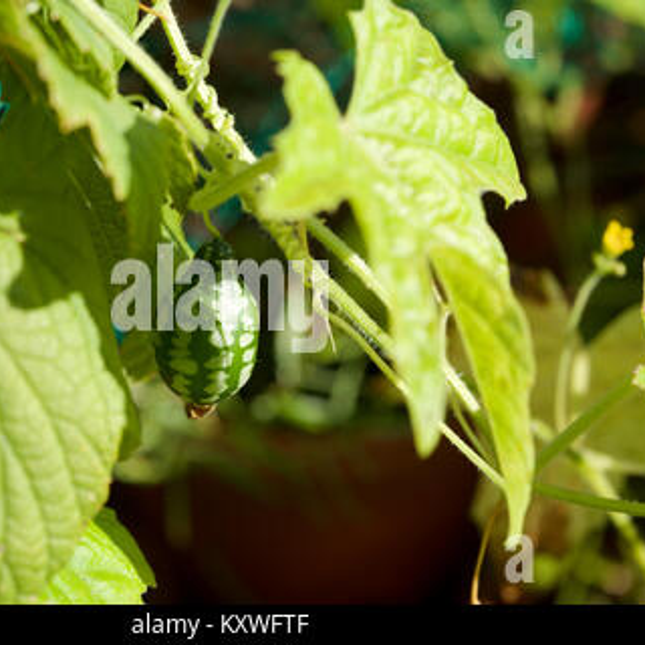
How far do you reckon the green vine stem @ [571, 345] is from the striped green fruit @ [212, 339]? Best guess: 17.5 centimeters.
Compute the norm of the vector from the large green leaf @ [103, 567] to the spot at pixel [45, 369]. Somewhere around 5.5 centimeters.
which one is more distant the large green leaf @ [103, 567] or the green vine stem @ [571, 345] The green vine stem is the farther one.
